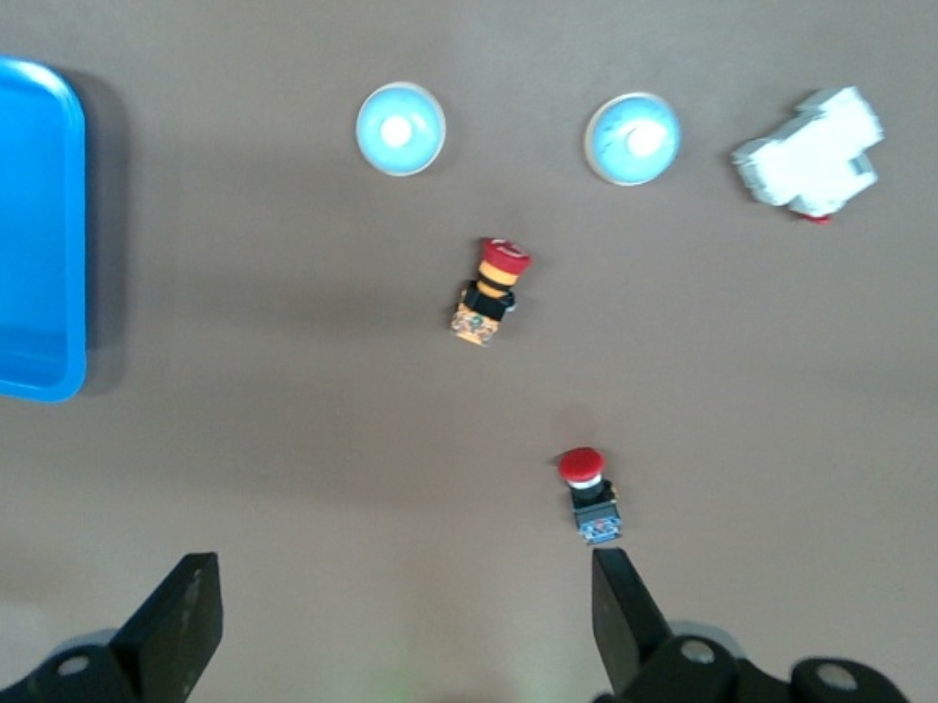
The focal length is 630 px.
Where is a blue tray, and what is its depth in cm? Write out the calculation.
Location: (4, 124)
Edge pixels: (4, 57), (4, 393)
Size in pixels = 393 − 57 = 336 px
Actual size ≈ 26.0 cm
Distance = focal length × actual size ÷ size in pixels = 630 × 26.0 ÷ 336 = 48.8 cm
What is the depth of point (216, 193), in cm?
48.4
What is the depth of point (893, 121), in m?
0.443
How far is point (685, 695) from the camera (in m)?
0.094
